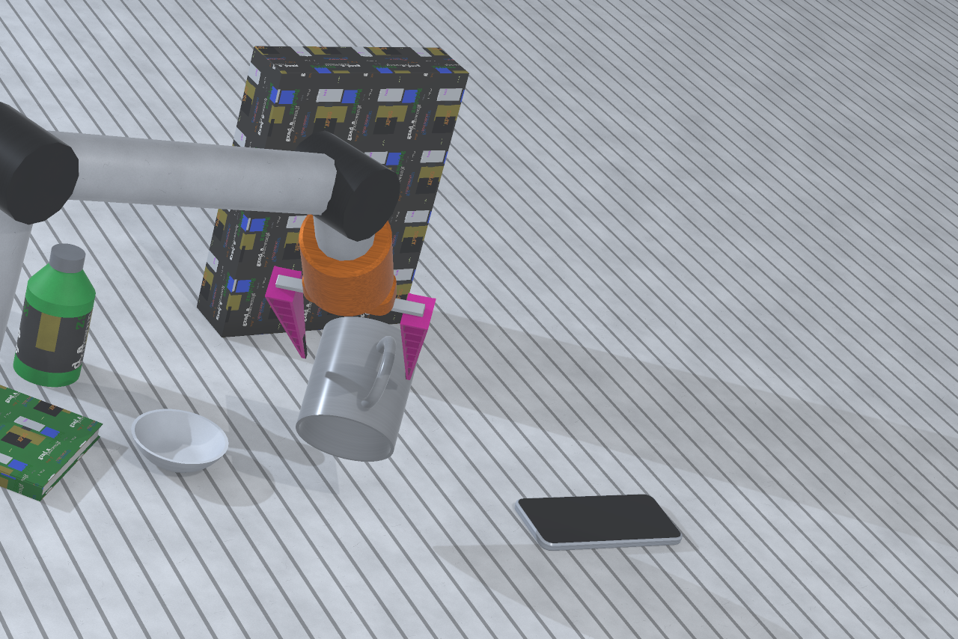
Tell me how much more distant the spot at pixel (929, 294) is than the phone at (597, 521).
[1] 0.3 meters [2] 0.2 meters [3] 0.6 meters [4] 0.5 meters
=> [3] 0.6 meters
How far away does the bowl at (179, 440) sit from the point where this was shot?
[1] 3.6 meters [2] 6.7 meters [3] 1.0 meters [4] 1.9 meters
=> [4] 1.9 meters
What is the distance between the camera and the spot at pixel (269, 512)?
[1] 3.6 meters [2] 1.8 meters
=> [2] 1.8 meters
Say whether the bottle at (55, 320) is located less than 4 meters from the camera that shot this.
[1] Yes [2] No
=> [1] Yes
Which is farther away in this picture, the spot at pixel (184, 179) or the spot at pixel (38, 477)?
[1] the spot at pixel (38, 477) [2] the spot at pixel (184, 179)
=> [1] the spot at pixel (38, 477)
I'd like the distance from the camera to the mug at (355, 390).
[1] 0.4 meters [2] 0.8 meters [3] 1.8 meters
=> [3] 1.8 meters
